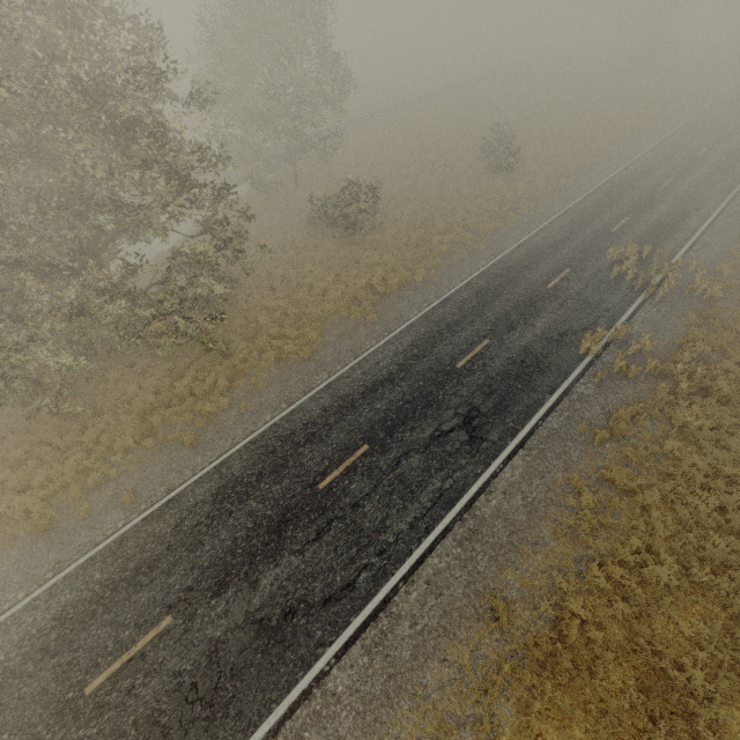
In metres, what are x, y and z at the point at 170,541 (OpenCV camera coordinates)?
(-6.23, 5.37, 11.56)

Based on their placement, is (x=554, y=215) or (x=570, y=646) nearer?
(x=570, y=646)

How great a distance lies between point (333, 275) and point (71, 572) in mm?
16783

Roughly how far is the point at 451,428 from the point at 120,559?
11429mm

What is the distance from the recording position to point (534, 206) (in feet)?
84.2

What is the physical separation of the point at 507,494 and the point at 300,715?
26.1 feet

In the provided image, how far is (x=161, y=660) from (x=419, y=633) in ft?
21.7

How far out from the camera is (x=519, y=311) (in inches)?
691

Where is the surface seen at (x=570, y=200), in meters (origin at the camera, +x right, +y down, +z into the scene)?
(13.94, -11.77, 25.70)

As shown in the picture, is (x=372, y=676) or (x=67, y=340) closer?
(x=372, y=676)

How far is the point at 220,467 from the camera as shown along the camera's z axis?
13.3 m

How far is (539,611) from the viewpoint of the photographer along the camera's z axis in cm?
950

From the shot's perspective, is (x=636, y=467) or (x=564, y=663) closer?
(x=564, y=663)

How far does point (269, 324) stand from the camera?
1905 cm

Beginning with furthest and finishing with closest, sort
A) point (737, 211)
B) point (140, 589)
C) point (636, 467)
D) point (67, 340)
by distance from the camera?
point (737, 211) > point (67, 340) > point (636, 467) > point (140, 589)

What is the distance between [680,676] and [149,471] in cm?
1645

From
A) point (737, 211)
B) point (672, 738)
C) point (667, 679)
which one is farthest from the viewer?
point (737, 211)

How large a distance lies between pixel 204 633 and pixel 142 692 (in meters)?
1.65

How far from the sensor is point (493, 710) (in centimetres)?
844

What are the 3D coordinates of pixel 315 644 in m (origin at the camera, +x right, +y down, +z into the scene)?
(-1.40, 7.00, 9.43)

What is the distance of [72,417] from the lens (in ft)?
52.4
